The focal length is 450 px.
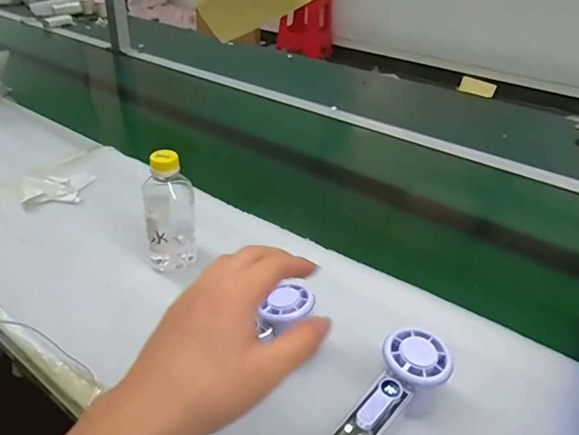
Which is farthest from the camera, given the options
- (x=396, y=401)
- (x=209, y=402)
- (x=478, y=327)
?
(x=478, y=327)

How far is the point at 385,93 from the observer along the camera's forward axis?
1.30 m

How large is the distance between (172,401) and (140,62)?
131.5cm

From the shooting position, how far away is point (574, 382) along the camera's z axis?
0.46 m

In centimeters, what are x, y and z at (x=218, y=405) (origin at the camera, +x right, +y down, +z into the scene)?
(-4.0, 10.5, 25.5)

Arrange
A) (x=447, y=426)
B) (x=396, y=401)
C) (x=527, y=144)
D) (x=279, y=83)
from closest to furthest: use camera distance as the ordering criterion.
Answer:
(x=396, y=401) < (x=447, y=426) < (x=527, y=144) < (x=279, y=83)

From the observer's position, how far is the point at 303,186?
2.298 ft

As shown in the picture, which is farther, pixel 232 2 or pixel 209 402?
pixel 232 2

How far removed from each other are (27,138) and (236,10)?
0.75 metres

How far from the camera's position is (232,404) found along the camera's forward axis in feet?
0.85

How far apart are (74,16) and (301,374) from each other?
65.05 inches

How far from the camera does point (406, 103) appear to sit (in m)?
1.30

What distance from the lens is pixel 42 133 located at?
0.99m

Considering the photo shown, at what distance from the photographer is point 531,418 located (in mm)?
435

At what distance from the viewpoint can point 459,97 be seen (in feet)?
4.20

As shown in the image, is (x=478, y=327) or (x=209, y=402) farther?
(x=478, y=327)

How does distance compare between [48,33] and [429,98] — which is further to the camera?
[48,33]

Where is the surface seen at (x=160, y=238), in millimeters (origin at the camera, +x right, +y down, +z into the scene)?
(-148, 24, 510)

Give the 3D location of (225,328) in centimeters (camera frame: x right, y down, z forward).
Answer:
(-3.7, 6.4, 26.1)

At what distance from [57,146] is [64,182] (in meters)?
0.42

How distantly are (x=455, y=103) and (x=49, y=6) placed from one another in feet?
4.95

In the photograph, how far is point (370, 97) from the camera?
130.8cm

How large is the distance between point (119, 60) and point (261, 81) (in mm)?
439
